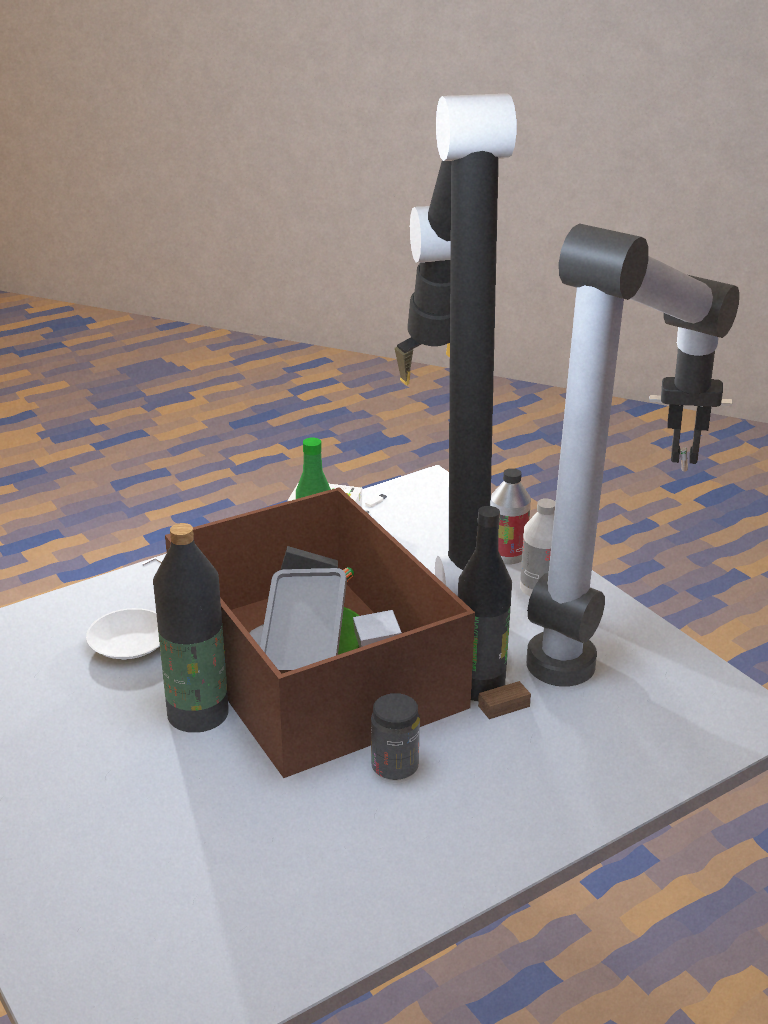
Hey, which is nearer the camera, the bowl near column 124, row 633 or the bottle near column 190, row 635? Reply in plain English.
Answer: The bottle is closest.
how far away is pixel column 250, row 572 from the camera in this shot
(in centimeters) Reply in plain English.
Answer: About 203 cm from the camera.
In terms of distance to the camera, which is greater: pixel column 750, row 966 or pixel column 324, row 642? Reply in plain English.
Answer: Pixel column 750, row 966 is further away.
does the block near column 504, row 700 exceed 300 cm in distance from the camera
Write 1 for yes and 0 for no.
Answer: 0
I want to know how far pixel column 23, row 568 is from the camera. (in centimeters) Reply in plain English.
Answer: It's 370 cm away.
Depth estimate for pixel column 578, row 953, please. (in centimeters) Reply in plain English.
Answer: That's 252 cm.
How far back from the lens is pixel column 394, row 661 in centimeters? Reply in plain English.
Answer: I'd estimate 172 cm.
